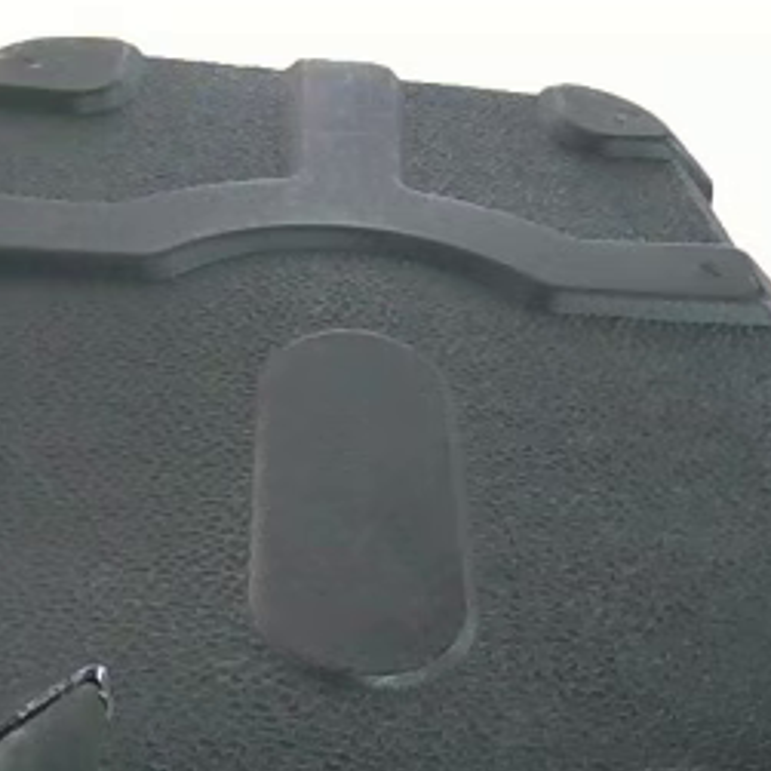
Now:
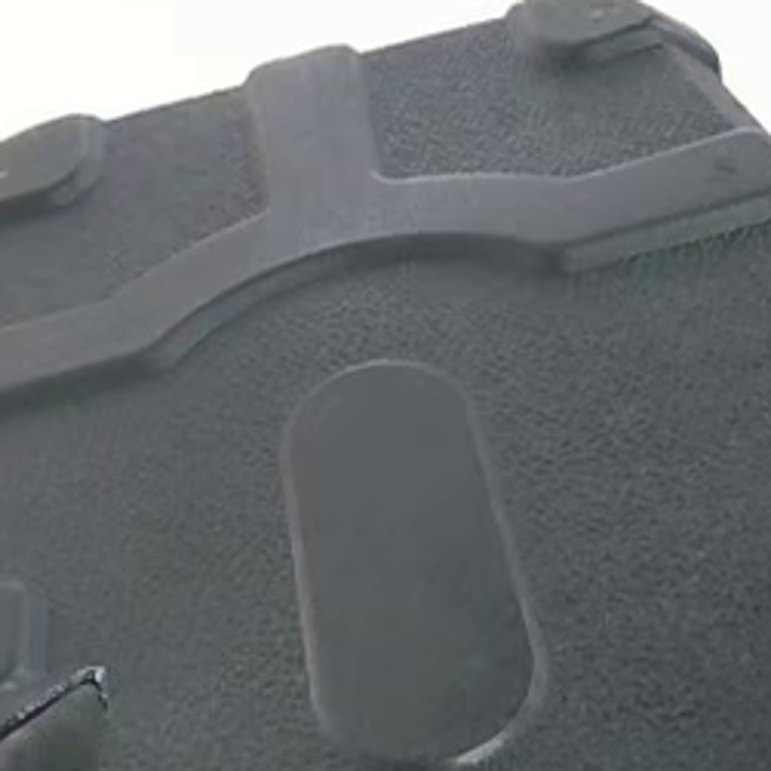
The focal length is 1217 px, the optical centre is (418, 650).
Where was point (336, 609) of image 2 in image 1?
[288, 525]
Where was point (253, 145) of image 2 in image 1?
[285, 122]
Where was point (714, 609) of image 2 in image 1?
[636, 617]
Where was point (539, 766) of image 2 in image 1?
[455, 705]
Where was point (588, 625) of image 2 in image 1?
[521, 600]
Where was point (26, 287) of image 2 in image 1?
[34, 170]
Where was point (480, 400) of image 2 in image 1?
[456, 391]
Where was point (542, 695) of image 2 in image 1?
[468, 647]
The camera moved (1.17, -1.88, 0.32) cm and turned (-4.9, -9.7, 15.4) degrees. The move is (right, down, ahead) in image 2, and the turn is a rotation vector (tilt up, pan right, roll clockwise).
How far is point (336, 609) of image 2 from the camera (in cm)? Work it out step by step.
In image 1: (288, 525)
Lens distortion: small
With the camera's turn undone = (288, 525) rotated by (4.9, 9.7, -15.4) degrees = (449, 433)
Shift in y = 433 − 609 = -176 px
Pixels from centre = 433 − 650 = -217 px
Depth = (focal length × move down − pixels from centre × move ahead) / shift = (1217 × (-1.88) − (-217) × 0.32) / (-176) = (-2287.96 − (-69.44)) / (-176) = -2218.52 / (-176) = 12.6 cm
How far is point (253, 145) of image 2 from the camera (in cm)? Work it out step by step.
In image 1: (285, 122)
Lens distortion: small
With the camera's turn undone = (285, 122) rotated by (4.9, 9.7, -15.4) degrees = (335, 32)
Shift in y = 32 − 145 = -113 px
Pixels from centre = 32 − 650 = -618 px
Depth = (focal length × move down − pixels from centre × move ahead) / shift = (1217 × (-1.88) − (-618) × 0.32) / (-113) = (-2287.96 − (-197.76)) / (-113) = -2090.2 / (-113) = 18.5 cm
